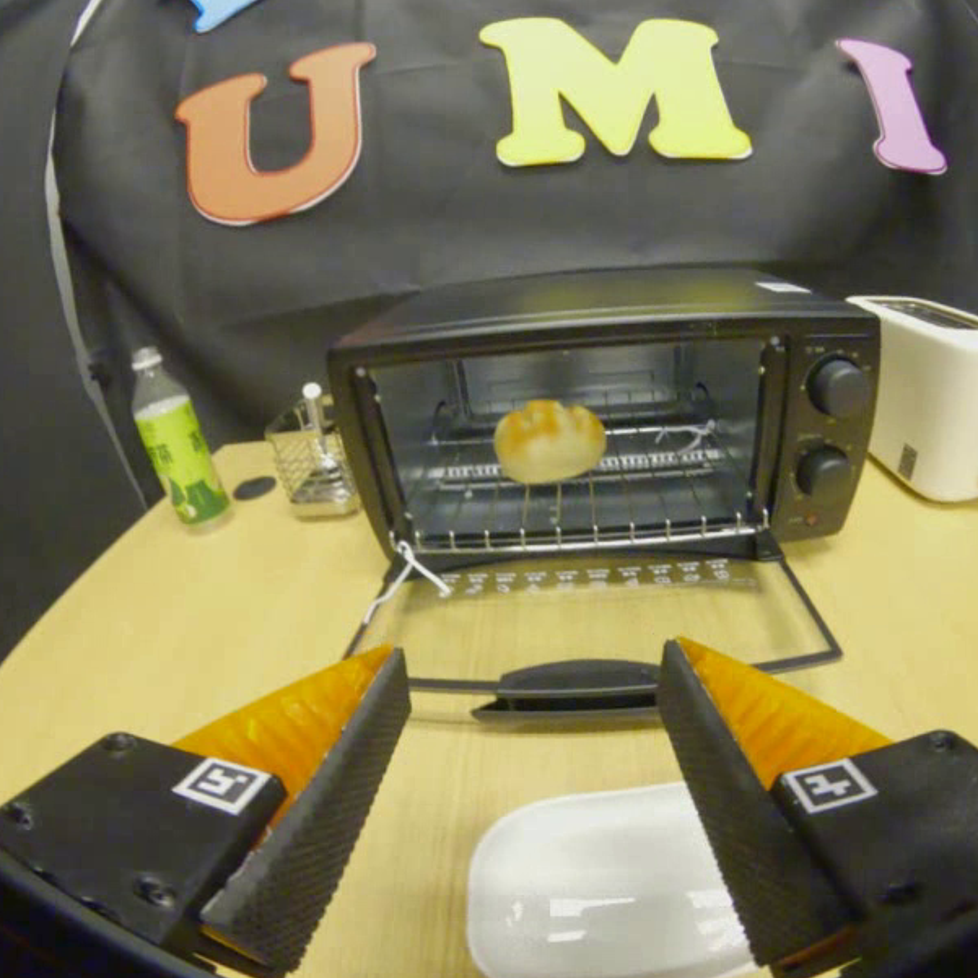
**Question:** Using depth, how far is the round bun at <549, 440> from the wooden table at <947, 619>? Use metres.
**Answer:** 0.318 m

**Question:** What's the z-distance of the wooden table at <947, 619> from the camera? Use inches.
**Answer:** 9.9 in

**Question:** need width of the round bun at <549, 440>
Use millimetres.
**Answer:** 75 mm

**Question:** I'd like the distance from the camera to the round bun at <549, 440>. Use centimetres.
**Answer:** 34.5 cm

